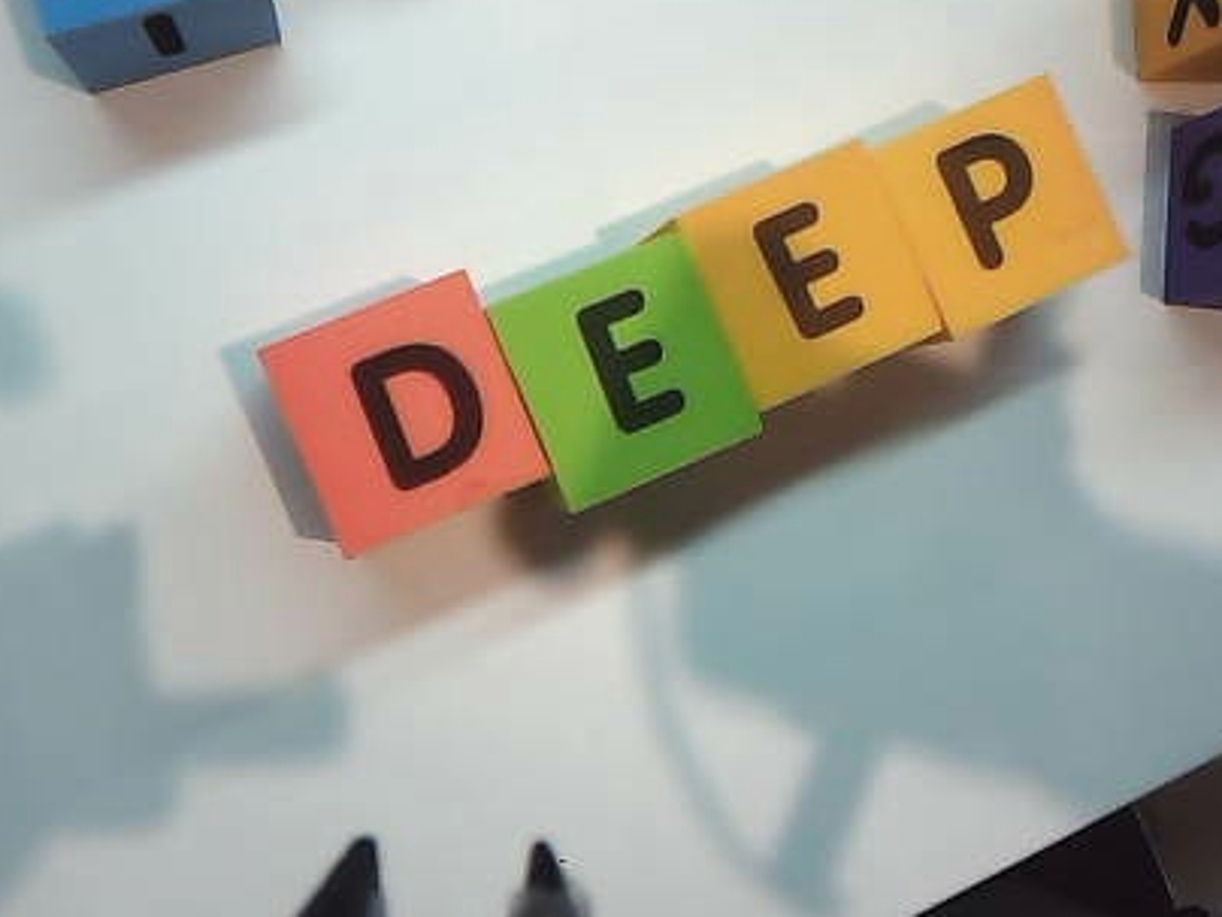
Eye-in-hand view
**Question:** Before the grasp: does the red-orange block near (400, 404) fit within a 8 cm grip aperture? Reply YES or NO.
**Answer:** YES

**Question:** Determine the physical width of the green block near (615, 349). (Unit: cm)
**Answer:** 4.8 cm or so.

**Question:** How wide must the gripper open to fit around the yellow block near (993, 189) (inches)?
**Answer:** Best guess: 1.9 in.

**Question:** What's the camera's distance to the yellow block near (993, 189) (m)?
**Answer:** Maybe 0.331 m.

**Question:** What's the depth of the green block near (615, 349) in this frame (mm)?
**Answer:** Looks like 314 mm.

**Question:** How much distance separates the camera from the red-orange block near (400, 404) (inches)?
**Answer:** Close to 12.0 in.

